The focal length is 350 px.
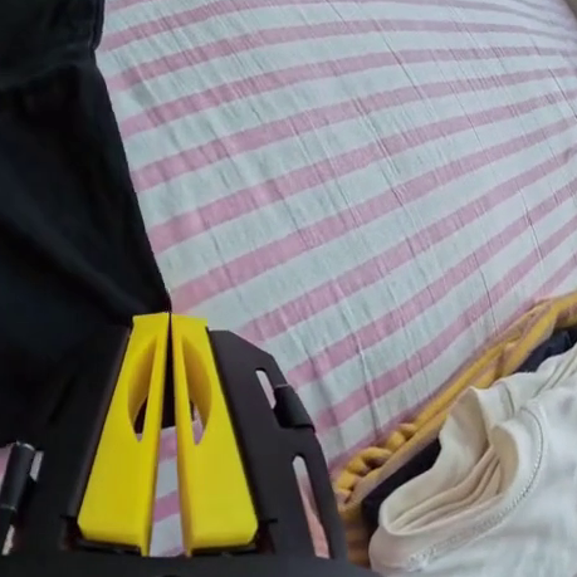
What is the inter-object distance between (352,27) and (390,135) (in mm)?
122

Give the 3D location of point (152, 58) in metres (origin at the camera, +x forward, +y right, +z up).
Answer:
(0.225, -0.089, 0.179)

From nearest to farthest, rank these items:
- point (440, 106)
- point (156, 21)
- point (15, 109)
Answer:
1. point (15, 109)
2. point (156, 21)
3. point (440, 106)

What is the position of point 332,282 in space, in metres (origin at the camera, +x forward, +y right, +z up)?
(0.262, 0.032, 0.005)

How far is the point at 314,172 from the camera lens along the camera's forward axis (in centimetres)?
26.5

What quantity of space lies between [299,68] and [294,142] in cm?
7.5

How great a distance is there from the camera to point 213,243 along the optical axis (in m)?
0.228

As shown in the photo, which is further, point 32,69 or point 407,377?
point 407,377

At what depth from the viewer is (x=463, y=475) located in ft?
0.632

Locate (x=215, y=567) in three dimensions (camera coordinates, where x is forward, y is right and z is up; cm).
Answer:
(4.3, -0.8, -4.3)

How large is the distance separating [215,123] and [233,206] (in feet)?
0.211

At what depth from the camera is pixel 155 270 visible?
20.8cm

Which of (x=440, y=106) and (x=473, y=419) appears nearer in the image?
(x=473, y=419)

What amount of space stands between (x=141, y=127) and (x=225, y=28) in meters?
0.123

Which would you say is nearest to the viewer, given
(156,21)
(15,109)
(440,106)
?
(15,109)

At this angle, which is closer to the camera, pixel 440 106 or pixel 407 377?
pixel 407 377

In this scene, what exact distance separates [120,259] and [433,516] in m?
0.242

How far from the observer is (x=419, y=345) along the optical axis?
291 mm

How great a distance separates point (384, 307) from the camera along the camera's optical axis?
0.278 metres

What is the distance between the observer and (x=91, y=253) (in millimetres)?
192

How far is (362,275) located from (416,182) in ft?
0.356

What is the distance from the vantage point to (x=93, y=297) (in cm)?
18.9

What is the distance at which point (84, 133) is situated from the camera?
0.616 ft
